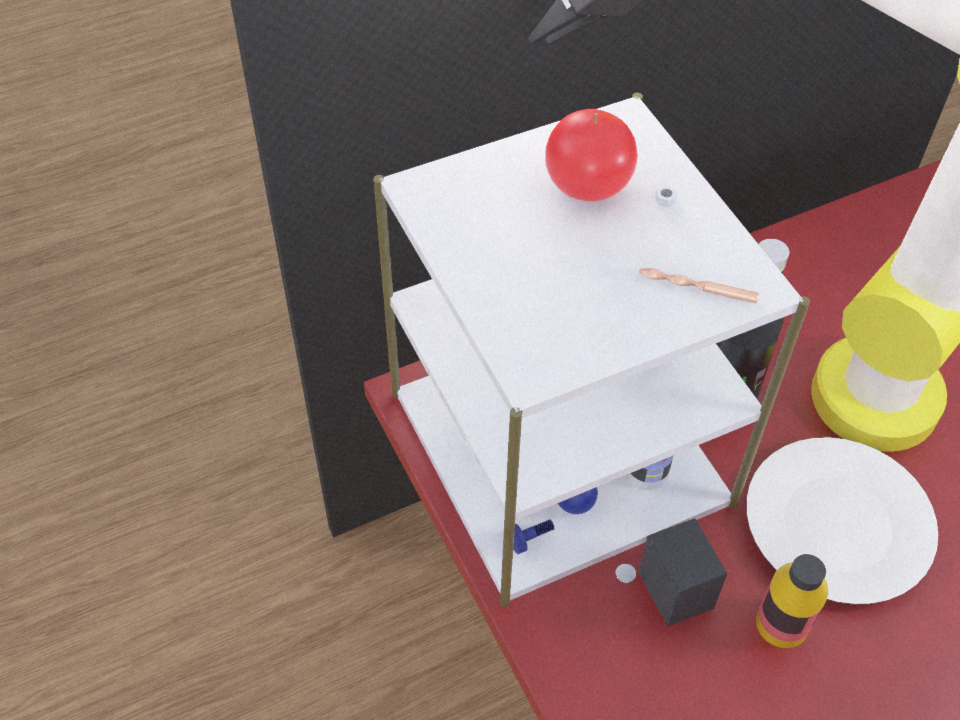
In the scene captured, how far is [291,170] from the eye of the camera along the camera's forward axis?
1378mm

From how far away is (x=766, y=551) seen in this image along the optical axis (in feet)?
3.899

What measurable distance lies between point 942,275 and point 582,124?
0.367m

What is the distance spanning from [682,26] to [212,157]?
1374mm

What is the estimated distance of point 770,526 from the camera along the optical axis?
1212 mm

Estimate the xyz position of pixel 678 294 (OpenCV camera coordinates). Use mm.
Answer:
(161, -53, 980)

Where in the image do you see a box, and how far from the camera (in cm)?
(682, 572), 110.9 cm

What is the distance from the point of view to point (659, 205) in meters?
1.040

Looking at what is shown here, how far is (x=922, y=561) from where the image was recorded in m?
1.185

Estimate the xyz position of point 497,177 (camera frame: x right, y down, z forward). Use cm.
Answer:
(1.5, -16.0, 105.8)

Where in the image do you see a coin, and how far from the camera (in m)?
(625, 573), 1.190 m

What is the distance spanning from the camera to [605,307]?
97.1 centimetres

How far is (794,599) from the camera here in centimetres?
108.1

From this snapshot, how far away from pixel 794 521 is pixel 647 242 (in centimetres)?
38.0

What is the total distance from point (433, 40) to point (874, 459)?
0.653 meters

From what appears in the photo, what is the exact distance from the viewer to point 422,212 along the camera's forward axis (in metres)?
1.032

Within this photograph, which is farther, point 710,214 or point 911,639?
point 911,639

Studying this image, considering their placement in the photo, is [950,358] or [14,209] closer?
[950,358]

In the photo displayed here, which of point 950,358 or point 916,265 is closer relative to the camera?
point 916,265
